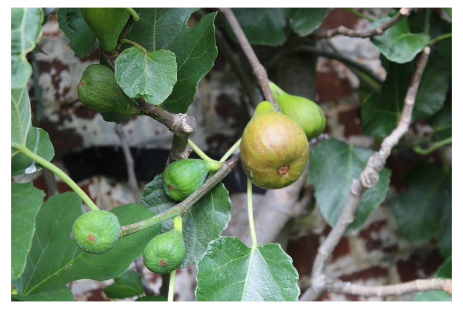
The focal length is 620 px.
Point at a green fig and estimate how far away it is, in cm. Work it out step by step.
Location: (273, 149)
Edge pixels: (265, 101), (280, 187)
Size in pixels = sqrt((280 - 265)^2 + (187 - 101)^2) = 87 px
Real size: about 6.0 cm
Depth = focal length * real size / size in pixels = 620 * 6.0 / 87 = 42.8 cm
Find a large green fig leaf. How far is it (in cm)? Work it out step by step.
Location: (67, 254)
Edge pixels: (13, 282), (159, 226)
Size in pixels = sqrt((159 - 13)^2 + (282 - 226)^2) = 156 px
Real size: about 11.3 cm
Depth = focal length * real size / size in pixels = 620 * 11.3 / 156 = 44.9 cm
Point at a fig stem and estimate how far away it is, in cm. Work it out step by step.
Location: (57, 173)
Edge pixels: (12, 142), (99, 209)
Size in pixels = sqrt((99 - 12)^2 + (209 - 142)^2) = 110 px
Real size: about 7.2 cm
Depth = focal length * real size / size in pixels = 620 * 7.2 / 110 = 40.6 cm
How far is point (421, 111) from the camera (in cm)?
66.9
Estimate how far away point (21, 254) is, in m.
0.36
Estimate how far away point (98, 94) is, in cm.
40.7
